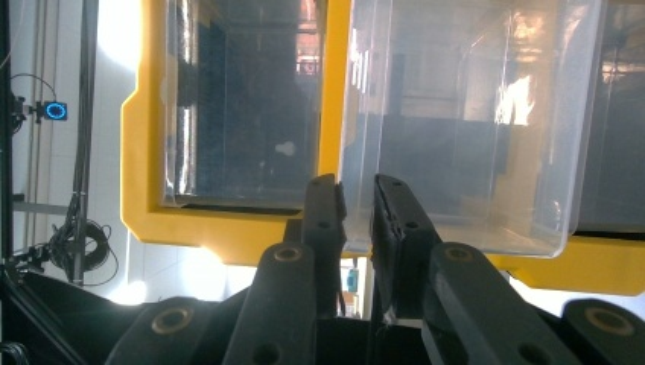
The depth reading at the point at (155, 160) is 0.17 m.
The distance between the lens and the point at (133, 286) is 2.12 m.
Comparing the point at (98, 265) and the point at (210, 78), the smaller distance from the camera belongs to the point at (210, 78).
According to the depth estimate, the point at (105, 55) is 1.85 m from the camera.
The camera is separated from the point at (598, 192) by 0.17 m.
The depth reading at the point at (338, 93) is 0.15 m.
